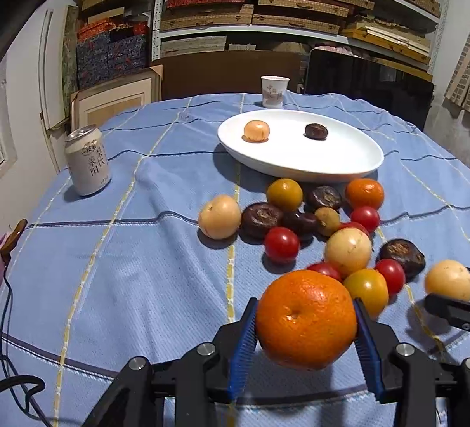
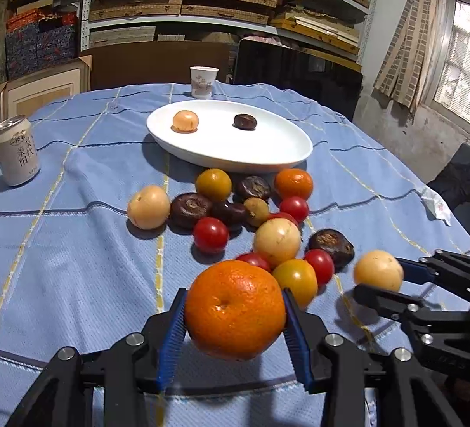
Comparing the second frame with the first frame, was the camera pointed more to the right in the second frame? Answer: Yes
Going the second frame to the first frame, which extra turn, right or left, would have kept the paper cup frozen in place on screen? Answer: Right
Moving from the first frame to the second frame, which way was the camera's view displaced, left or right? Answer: Right
